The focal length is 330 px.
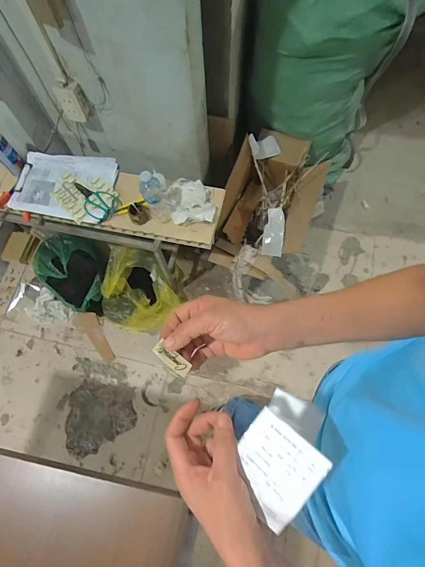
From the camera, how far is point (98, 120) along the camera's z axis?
1119 millimetres

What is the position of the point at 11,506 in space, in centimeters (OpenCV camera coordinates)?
(-59.4, 65.8, 97.6)

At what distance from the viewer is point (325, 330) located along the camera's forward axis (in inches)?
15.13

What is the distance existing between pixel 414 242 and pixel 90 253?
1.483 metres

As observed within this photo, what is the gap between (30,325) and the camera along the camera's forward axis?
1.500 meters

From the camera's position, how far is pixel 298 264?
4.945ft

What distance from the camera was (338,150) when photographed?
152.2 cm

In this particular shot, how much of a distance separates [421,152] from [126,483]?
1.947 metres

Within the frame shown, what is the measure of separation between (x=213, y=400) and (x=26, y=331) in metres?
0.897

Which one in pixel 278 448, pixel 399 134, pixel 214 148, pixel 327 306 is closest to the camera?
pixel 278 448

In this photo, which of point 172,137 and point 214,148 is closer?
point 172,137

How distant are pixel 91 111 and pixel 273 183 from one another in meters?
0.791

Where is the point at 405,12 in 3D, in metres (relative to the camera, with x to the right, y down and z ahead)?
(0.590, -0.826, 1.007)

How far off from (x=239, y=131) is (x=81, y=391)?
133.2cm

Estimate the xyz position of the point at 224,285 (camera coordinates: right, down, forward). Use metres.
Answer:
(0.053, 0.009, 1.505)

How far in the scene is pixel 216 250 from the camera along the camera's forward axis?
49.76 inches

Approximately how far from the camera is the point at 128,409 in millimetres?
1354

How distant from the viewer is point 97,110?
3.546 ft

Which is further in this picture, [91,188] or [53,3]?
[91,188]

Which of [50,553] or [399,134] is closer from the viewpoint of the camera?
[50,553]

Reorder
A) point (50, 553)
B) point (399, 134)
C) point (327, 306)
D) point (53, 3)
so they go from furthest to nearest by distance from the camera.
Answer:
point (399, 134)
point (50, 553)
point (53, 3)
point (327, 306)

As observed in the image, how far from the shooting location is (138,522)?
115.0 cm

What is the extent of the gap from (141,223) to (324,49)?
80.9cm
